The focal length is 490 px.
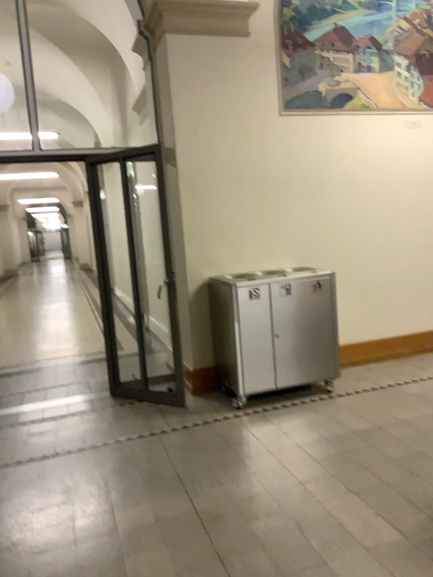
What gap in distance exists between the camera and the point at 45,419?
12.8 feet

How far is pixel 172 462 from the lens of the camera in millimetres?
3039

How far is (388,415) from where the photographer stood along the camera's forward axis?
11.5ft

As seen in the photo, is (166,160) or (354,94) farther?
(354,94)

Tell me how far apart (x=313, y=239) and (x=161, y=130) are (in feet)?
5.55

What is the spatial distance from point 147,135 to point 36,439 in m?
3.00

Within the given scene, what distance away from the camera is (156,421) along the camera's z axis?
146 inches

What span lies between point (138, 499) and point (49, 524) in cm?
46

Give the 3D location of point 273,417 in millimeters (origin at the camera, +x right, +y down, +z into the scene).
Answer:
(420, 960, 3629)

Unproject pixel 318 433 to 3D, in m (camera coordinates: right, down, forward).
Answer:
(0.69, 0.98, 3.29)

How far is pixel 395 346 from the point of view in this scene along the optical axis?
4.83 m

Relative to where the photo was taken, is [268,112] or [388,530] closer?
[388,530]

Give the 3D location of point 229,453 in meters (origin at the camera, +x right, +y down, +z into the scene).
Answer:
(0.08, 1.05, 3.11)

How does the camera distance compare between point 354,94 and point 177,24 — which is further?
point 354,94

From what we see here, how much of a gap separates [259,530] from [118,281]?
2.58 m

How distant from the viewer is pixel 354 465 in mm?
2819

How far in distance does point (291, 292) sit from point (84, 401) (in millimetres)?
2039

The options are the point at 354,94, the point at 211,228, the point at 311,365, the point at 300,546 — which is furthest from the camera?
the point at 354,94

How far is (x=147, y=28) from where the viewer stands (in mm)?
4258

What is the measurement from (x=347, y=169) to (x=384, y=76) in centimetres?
94

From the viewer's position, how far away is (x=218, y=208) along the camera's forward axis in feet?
13.7

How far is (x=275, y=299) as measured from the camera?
3765 mm

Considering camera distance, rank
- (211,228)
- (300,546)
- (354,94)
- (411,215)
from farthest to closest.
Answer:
(411,215) → (354,94) → (211,228) → (300,546)
